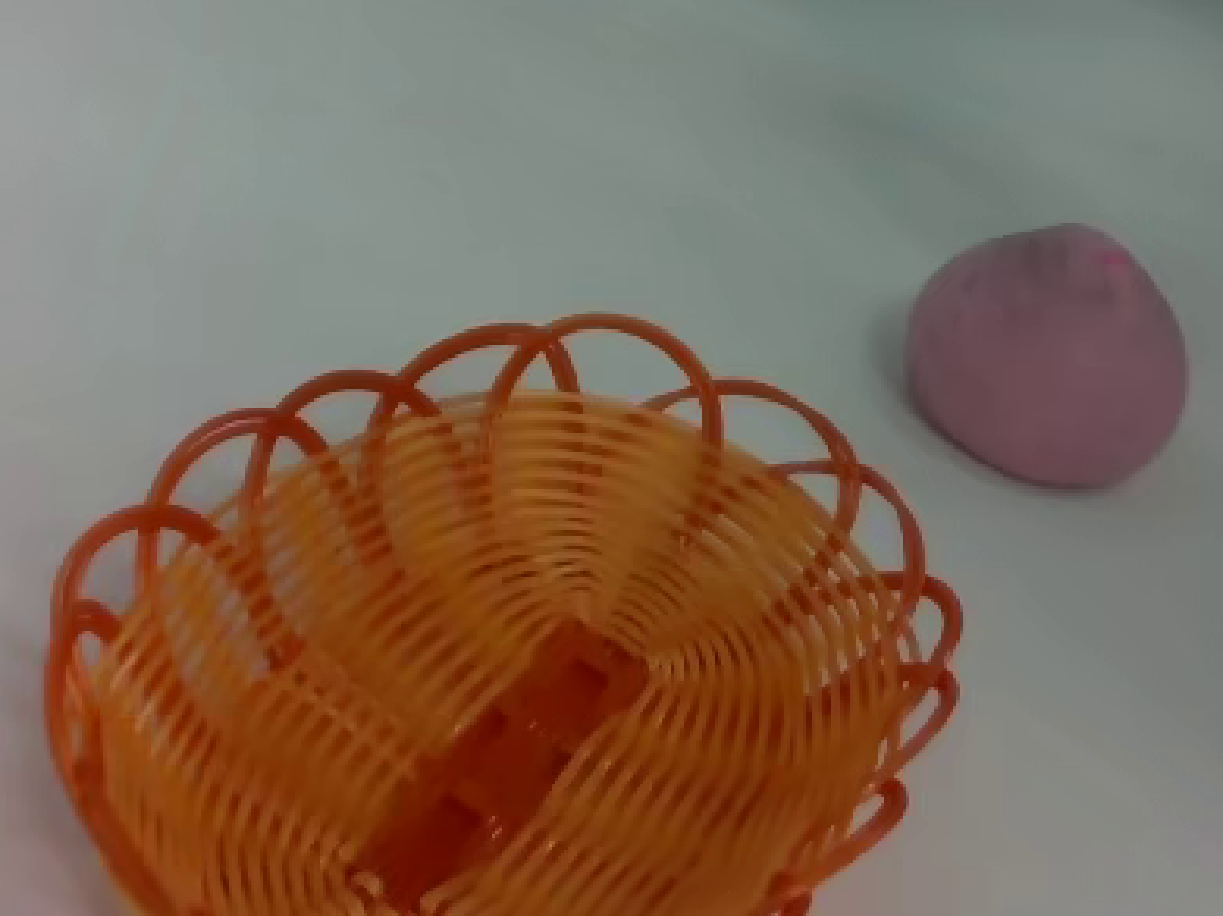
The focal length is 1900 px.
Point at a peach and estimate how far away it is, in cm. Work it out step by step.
Location: (1045, 359)
Opposite edges: (907, 356), (1186, 356)
Size in pixels = 1186 - 907 = 279 px
Real size ~ 6.2 cm
Distance = focal length * real size / size in pixels = 1900 * 6.2 / 279 = 42.2 cm
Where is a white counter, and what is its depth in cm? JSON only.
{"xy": [230, 92], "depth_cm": 50.7}
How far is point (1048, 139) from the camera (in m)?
0.616
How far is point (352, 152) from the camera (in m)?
0.495
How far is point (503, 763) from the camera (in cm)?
31.2
